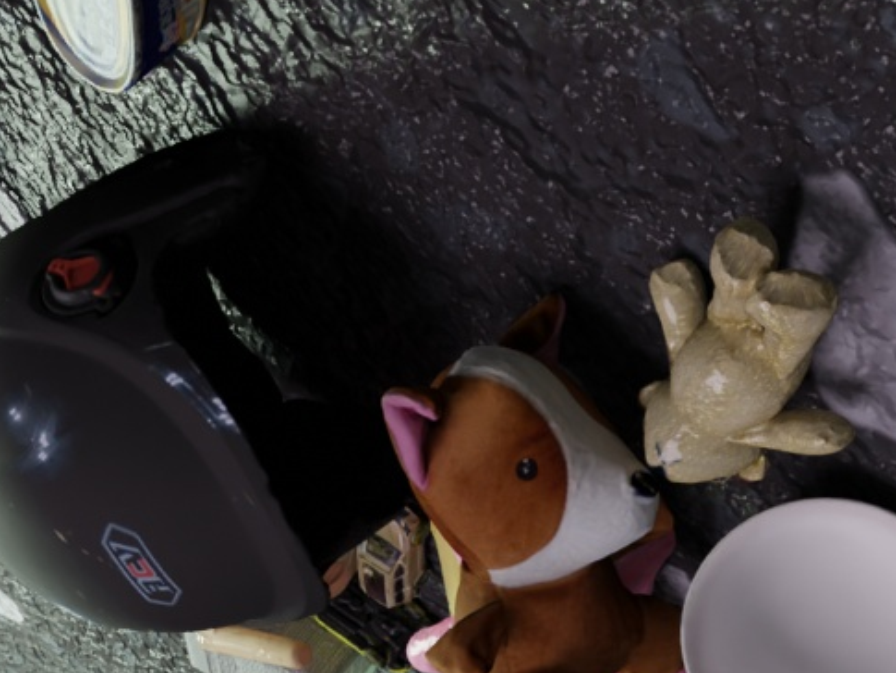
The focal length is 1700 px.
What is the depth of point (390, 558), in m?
1.015
